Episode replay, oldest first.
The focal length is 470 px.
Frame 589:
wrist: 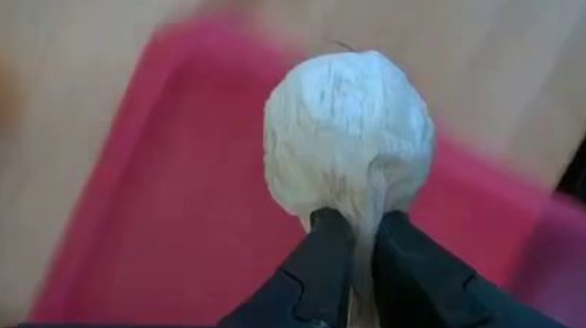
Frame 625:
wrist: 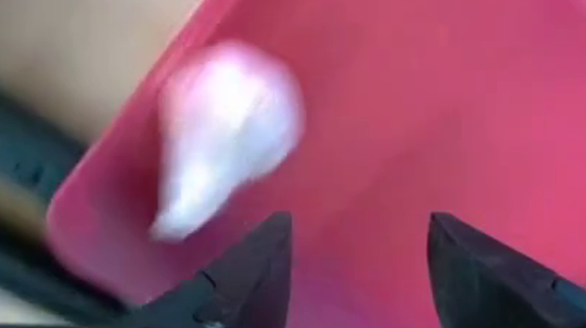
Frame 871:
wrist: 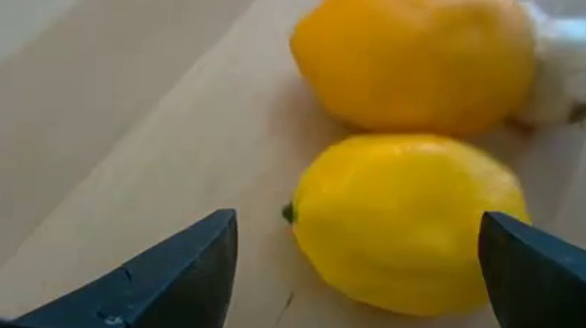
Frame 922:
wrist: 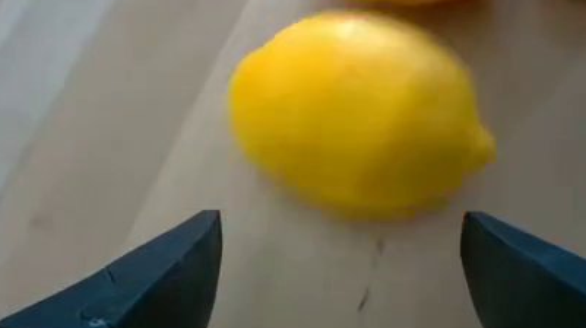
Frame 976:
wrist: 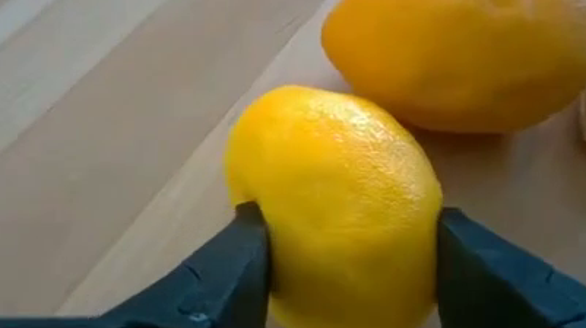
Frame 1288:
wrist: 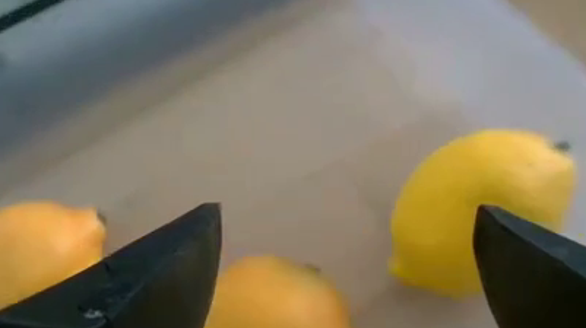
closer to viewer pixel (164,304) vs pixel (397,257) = pixel (164,304)
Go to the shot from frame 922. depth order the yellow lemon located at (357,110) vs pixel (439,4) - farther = pixel (439,4)
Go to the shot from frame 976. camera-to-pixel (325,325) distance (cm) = 10.1
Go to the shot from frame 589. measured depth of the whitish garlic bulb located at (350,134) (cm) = 10.4
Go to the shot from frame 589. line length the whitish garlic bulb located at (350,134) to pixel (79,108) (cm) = 15.7
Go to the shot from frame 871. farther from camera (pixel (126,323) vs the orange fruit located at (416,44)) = orange fruit located at (416,44)
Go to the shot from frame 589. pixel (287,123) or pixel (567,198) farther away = pixel (567,198)
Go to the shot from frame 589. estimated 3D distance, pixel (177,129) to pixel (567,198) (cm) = 24.0
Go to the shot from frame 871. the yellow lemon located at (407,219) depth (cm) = 11.5
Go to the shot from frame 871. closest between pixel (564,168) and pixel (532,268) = pixel (532,268)
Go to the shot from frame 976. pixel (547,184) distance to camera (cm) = 14.8
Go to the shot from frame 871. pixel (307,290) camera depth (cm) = 14.7
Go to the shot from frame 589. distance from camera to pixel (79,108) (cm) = 21.5
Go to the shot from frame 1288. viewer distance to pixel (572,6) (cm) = 23.1
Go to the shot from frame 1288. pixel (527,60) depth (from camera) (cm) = 22.2
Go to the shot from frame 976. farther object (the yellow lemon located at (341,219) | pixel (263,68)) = pixel (263,68)
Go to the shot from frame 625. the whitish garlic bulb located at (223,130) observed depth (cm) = 17.0
